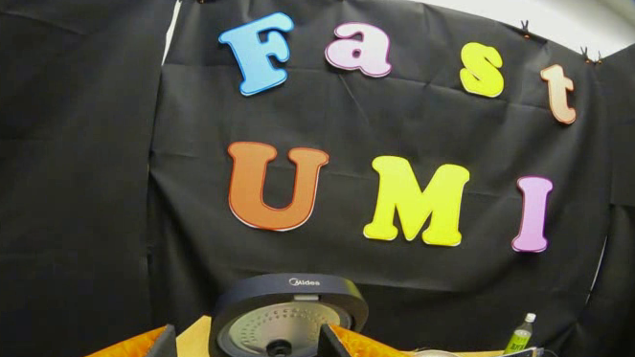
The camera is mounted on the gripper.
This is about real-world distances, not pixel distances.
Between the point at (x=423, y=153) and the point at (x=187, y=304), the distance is 97 centimeters.
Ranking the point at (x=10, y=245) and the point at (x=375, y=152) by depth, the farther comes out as the point at (x=375, y=152).
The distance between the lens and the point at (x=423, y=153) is 93 centimeters.
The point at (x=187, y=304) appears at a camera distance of 89 centimeters.
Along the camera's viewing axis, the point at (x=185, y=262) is 91 centimeters out.
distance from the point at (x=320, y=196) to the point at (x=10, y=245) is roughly 89 centimeters
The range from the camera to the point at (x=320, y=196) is 92 centimeters.
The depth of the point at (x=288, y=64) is 95 centimeters.
